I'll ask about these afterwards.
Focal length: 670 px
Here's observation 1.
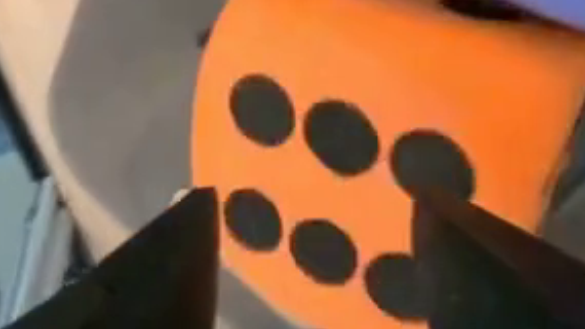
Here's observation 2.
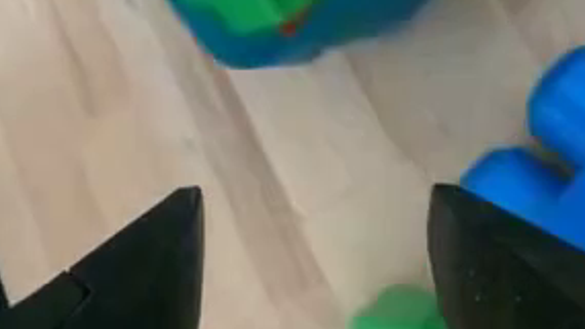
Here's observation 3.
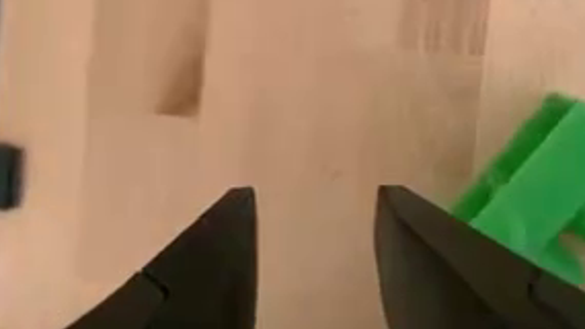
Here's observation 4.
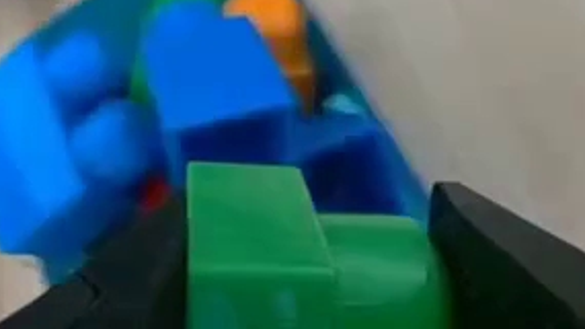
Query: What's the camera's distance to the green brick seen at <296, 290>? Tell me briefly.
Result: It's about 8.1 cm away.
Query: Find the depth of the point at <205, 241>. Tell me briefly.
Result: About 8.5 cm from the camera.
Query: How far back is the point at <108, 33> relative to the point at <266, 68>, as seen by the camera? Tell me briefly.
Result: Close to 8.4 cm.
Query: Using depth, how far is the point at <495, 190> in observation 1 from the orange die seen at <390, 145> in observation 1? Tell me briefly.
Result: ~2.1 cm
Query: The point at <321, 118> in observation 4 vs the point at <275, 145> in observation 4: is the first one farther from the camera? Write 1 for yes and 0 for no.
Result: 1
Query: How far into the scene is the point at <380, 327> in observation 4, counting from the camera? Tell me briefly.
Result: Roughly 9.0 cm from the viewpoint.
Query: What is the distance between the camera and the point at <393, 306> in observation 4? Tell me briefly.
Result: Around 9.0 cm.
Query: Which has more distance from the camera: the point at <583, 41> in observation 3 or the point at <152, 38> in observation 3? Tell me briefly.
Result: The point at <152, 38> in observation 3, it's more distant.
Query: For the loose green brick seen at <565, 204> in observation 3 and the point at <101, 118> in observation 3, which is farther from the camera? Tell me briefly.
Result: The farther one is the point at <101, 118> in observation 3.
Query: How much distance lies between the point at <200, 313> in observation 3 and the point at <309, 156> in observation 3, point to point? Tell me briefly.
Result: roughly 16.4 cm
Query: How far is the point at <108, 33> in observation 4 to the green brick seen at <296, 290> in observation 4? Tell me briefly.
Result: About 20.2 cm.
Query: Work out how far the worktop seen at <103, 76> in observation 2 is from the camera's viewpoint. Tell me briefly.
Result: About 27.8 cm.
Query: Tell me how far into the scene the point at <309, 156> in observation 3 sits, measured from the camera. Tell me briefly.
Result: About 22.7 cm from the camera.
